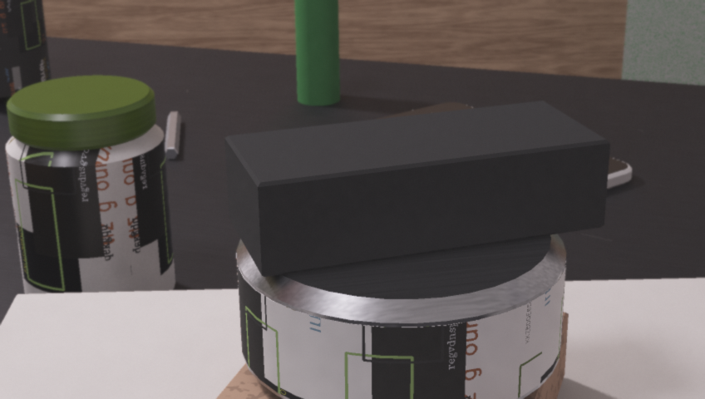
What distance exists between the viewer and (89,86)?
0.482m

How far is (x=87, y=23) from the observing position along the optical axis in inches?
121.27

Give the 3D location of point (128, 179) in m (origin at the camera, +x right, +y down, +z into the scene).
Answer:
(-0.090, -0.008, 0.460)

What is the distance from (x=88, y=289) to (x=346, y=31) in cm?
272.6

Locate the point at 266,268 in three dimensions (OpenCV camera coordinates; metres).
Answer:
(-0.020, 0.016, 0.271)

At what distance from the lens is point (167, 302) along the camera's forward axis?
385 mm

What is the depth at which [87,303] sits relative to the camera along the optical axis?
38.6 centimetres

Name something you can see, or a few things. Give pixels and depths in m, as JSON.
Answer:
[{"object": "can", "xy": [408, 324], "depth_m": 0.259}]

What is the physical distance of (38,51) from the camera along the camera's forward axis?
78.5 cm

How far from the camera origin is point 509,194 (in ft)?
0.934

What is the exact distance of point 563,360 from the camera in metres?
0.330

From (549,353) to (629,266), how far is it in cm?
25.9

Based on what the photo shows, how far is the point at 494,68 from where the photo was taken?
322.5 cm

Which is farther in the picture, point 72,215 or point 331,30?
point 331,30

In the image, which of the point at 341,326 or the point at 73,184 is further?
the point at 73,184

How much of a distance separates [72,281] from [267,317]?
214mm

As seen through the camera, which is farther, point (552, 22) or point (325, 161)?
point (552, 22)

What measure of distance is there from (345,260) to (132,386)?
3.73 inches
